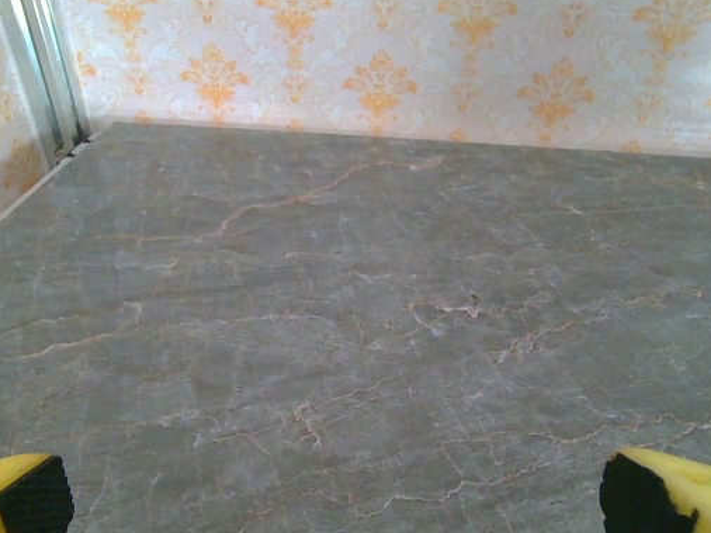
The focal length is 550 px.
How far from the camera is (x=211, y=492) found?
20.2 centimetres

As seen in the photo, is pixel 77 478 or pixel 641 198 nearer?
pixel 77 478

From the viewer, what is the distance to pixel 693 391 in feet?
0.831

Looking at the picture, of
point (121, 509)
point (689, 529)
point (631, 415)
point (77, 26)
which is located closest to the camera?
point (689, 529)

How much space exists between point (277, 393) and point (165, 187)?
0.213 m

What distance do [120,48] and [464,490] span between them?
0.441 m

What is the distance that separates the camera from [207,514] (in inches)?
7.67

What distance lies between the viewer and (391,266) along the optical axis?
1.059 feet

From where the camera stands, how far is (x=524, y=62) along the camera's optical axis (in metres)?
0.441

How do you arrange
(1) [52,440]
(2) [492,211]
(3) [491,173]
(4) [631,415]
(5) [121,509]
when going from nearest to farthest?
(5) [121,509]
(1) [52,440]
(4) [631,415]
(2) [492,211]
(3) [491,173]

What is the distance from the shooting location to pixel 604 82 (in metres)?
0.445

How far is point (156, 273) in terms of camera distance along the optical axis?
0.309 metres

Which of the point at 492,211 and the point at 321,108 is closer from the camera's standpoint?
the point at 492,211

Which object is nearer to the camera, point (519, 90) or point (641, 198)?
point (641, 198)

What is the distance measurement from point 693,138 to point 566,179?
0.430 ft

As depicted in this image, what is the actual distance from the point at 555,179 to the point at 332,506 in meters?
0.308

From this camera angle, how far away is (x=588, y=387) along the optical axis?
0.253m

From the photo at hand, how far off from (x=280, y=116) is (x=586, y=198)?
257mm

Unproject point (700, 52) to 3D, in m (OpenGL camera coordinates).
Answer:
(0.256, 0.159, -0.428)

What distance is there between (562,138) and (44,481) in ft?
1.537

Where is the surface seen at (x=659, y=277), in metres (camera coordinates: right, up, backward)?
(0.172, -0.006, -0.323)

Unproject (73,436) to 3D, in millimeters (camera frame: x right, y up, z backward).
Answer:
(-116, -70, -218)

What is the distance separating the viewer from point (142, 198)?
1.236 ft
